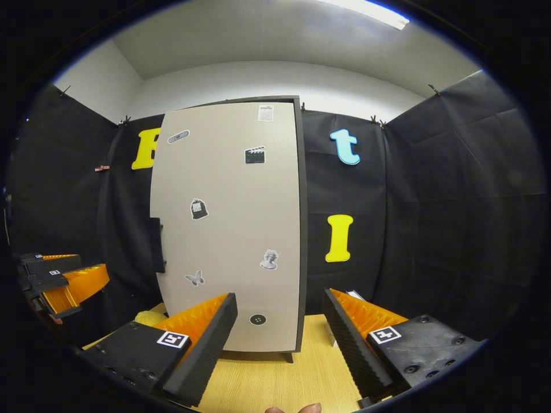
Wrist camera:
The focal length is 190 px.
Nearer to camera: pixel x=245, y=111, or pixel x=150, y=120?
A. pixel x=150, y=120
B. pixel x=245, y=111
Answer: B.
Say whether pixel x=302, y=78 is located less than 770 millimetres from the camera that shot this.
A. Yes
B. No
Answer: B.
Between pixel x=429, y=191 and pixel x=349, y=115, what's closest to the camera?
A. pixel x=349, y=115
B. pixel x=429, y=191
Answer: B.
